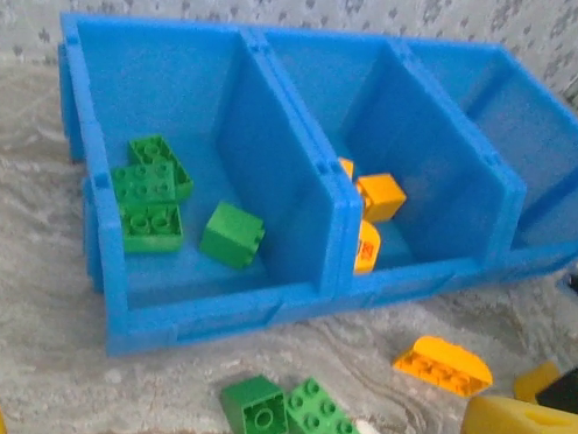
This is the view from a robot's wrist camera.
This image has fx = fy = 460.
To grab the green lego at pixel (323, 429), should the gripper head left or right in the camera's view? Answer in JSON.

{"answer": "right"}

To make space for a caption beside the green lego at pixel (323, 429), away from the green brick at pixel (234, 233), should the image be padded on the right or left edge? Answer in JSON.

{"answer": "right"}

